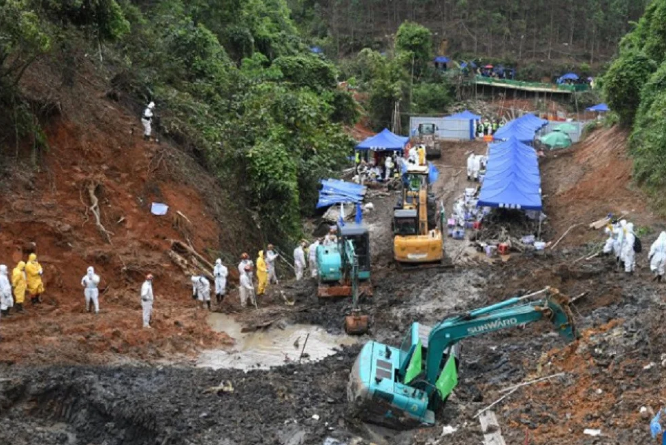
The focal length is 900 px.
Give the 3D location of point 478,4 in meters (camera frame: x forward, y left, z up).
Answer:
(77.93, -12.60, 18.92)

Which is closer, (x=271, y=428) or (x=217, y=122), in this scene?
(x=271, y=428)

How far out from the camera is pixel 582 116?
67.5 m

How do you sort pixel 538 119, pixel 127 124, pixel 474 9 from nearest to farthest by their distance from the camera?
pixel 127 124 < pixel 538 119 < pixel 474 9

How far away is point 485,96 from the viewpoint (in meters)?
73.3

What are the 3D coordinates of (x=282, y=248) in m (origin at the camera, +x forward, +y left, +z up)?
(28.51, 1.61, -0.81)

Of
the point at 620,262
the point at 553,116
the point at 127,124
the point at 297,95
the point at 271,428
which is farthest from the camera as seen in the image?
the point at 553,116

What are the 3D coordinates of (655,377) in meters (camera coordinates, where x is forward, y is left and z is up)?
(14.07, -5.02, -2.42)

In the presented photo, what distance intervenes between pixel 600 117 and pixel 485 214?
93.6 ft

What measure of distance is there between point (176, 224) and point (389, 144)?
56.7 feet

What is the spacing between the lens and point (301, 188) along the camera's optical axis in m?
34.2

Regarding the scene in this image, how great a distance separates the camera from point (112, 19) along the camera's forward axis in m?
27.3

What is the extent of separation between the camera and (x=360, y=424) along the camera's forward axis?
598 inches

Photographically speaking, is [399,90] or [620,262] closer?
[620,262]

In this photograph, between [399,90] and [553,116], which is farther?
[553,116]

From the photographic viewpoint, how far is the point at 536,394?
586 inches

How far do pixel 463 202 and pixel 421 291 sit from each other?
32.1 feet

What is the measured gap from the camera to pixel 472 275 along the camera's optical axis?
79.0 feet

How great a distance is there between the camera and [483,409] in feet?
48.5

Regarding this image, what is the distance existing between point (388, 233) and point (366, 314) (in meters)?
9.64

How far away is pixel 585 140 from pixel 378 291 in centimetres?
2463

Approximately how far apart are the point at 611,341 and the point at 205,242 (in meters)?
12.8

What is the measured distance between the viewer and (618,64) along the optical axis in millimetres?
37871
